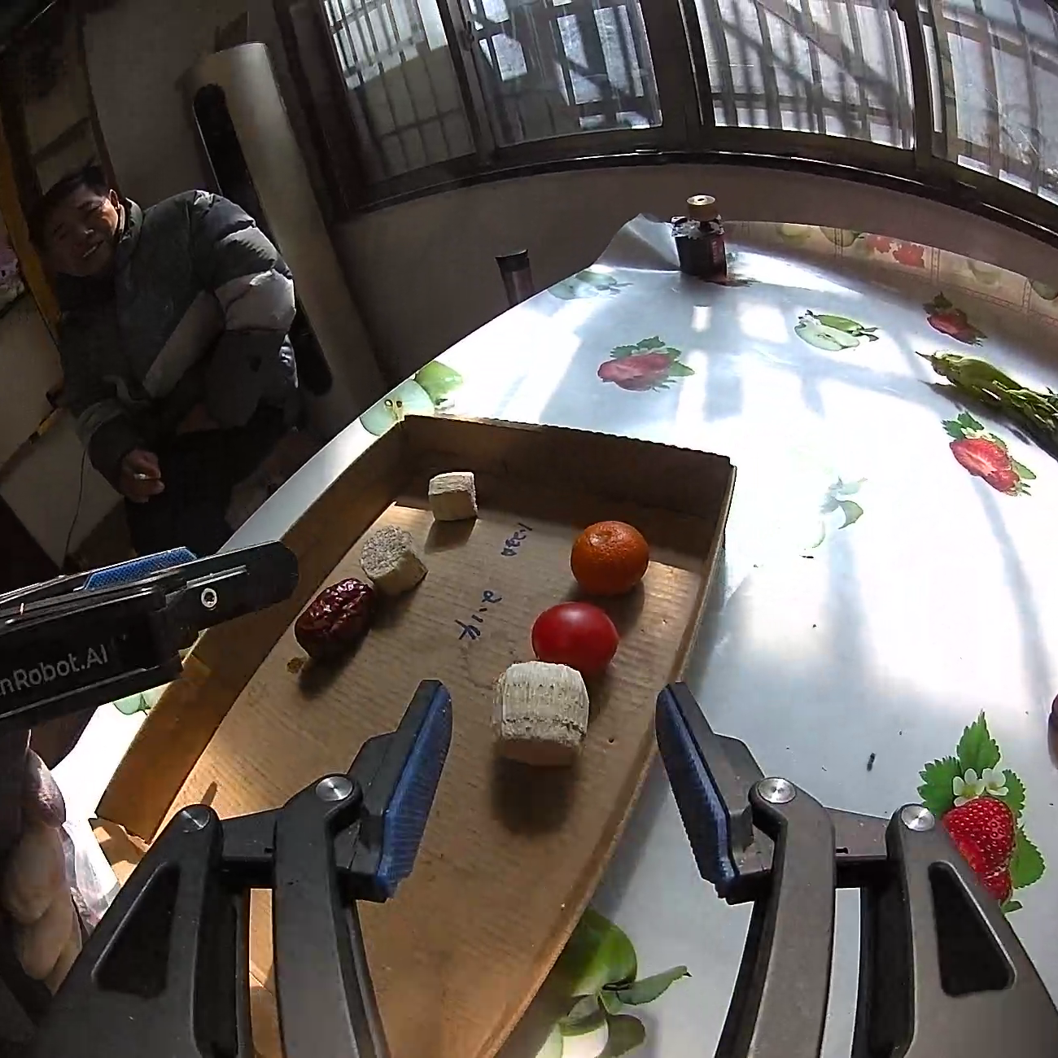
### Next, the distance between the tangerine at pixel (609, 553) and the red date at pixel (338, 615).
About 127 millimetres

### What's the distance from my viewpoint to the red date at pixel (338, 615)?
About 218 millimetres

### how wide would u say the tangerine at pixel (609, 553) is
About 33 millimetres

